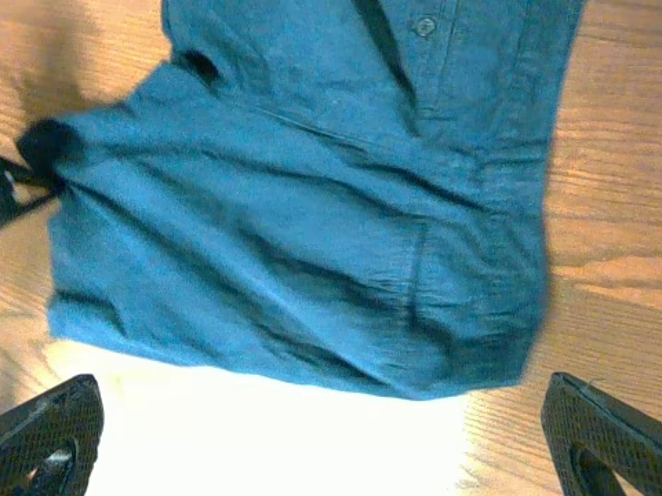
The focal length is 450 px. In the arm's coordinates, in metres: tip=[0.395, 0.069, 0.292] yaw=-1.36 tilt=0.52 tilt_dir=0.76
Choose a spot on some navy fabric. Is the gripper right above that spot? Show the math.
Navy fabric: at (298, 240)
Going straight down, the gripper lands at: (421, 289)
Gap right in the picture ≈ -0.111 m
Gap up in the picture ≈ 0.042 m
Picture right, in the arm's axes = (cos(yaw), sin(yaw)) = (cos(-1.36), sin(-1.36)) = (0.209, -0.978)
Picture up, in the arm's axes = (-sin(yaw), cos(yaw)) = (0.978, 0.209)
Move = gap right × picture right + gap up × picture up = -0.111 × (0.209, -0.978) + 0.042 × (0.978, 0.209) = (0.018, 0.117) m
Goal = tip + move = (0.395, 0.069) + (0.018, 0.117) = (0.413, 0.186) m
Length of the move = √(0.018² + 0.117²) = 0.118 m
Lined up (within 0.02 m)? 0.118 ≥ 0.02, so no
